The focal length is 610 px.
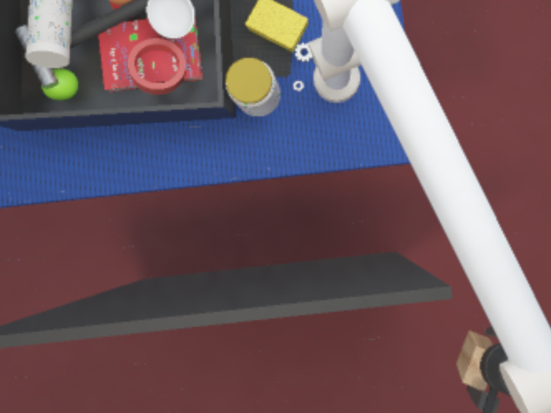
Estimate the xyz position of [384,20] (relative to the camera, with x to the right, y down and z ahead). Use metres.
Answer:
(0.098, -0.168, 0.538)

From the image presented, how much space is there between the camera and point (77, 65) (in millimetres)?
1166

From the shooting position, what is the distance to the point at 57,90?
1.112 m

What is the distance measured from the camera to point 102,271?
80.25 inches

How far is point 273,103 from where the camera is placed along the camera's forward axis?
1080 mm

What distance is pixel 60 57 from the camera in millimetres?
1047

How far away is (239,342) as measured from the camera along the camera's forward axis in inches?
78.34

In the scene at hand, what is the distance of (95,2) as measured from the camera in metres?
1.164

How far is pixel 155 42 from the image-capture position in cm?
109.6

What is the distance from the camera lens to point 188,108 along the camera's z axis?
1.024m
